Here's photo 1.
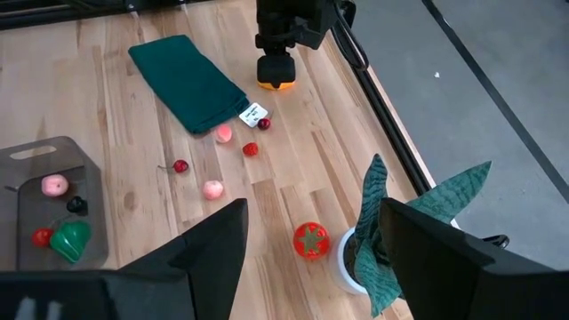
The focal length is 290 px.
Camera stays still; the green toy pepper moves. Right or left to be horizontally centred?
right
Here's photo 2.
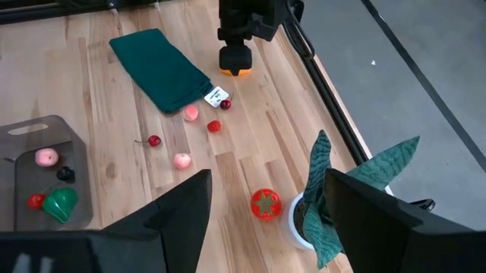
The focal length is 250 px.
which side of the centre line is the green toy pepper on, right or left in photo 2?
left
